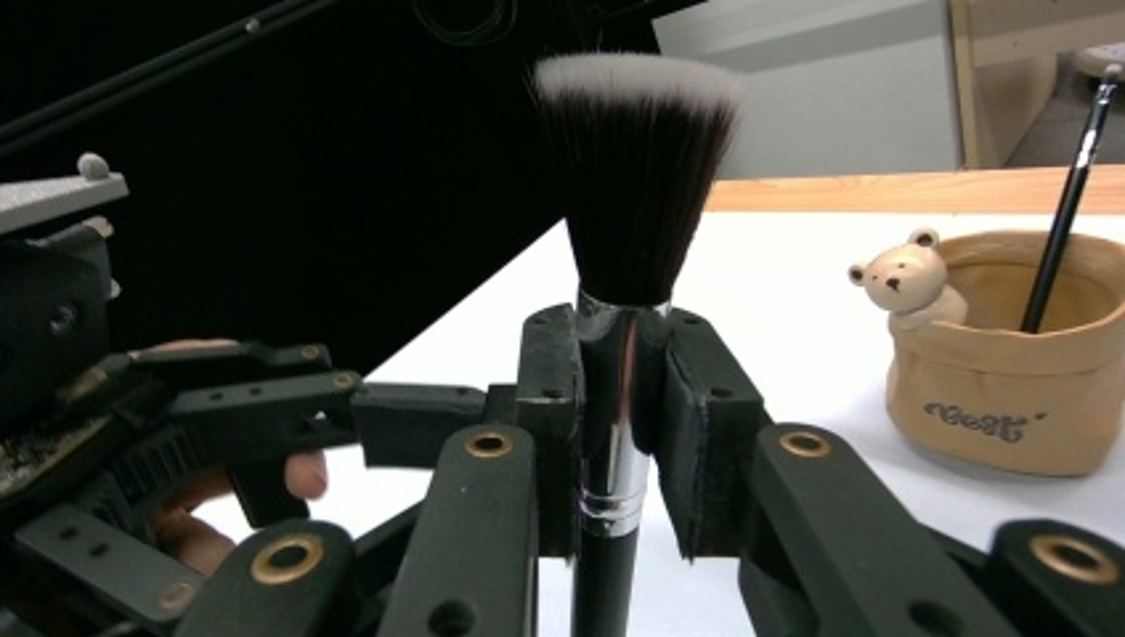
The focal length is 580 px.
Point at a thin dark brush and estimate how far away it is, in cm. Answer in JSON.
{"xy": [638, 110], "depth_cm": 6.8}
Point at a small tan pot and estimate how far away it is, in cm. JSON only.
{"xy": [1006, 396], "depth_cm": 21.0}
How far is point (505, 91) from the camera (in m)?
1.487
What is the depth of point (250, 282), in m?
1.152
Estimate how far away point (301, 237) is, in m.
1.205
